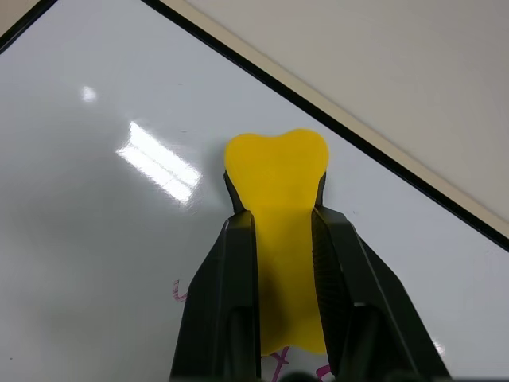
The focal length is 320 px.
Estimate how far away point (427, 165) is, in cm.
12.6
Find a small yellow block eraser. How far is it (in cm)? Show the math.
Pixel: (277, 180)
Opposite edges: (276, 136), (285, 346)
Size in pixels = √((285 − 276)² + (346 − 136)²) = 210 px
Physical size ≈ 6.7 cm
Depth = focal length × physical size ÷ size in pixels = 320 × 6.7 ÷ 210 = 10.2 cm
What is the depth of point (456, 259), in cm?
11.7
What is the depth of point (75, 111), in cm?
11.7
